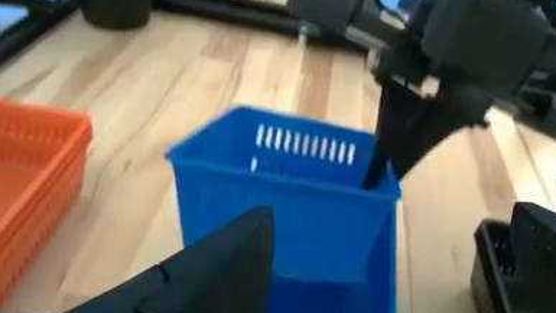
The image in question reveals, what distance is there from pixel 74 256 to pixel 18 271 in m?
0.039

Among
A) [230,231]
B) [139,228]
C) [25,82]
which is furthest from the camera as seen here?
[25,82]

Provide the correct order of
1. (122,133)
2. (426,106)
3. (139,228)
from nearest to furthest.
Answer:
1. (426,106)
2. (139,228)
3. (122,133)

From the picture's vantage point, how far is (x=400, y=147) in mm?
261

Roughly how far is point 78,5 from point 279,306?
0.509m

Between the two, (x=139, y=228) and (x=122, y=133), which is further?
(x=122, y=133)

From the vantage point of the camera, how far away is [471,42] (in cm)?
19.3

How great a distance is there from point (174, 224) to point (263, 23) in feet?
1.319

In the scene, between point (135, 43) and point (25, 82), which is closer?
point (25, 82)

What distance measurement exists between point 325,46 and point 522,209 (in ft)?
2.083

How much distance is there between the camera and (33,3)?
61.5 centimetres

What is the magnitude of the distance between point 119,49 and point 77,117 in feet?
0.843

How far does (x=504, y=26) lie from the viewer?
0.185 metres

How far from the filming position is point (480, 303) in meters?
0.357

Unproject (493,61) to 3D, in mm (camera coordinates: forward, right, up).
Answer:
(195, 95, 42)

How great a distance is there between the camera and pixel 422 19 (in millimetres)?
233

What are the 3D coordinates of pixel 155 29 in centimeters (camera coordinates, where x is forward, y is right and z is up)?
(67.5, -16.7, 17.6)

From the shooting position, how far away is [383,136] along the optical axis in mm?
261

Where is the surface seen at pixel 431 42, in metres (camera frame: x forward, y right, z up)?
(0.208, 0.071, 0.053)

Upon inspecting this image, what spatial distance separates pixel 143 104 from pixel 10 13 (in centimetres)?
25.5

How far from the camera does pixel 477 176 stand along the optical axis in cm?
50.8

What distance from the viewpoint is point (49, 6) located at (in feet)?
2.044

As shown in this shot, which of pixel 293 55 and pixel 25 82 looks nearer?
pixel 25 82
